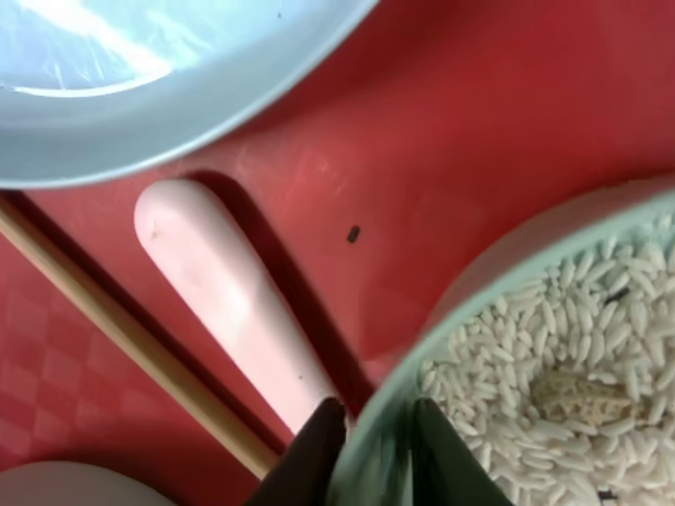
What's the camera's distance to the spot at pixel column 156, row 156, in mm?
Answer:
Roughly 84 mm.
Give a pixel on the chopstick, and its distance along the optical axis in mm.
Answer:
column 86, row 309, 119 mm
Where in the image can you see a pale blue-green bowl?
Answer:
column 494, row 281
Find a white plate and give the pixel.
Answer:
column 114, row 99
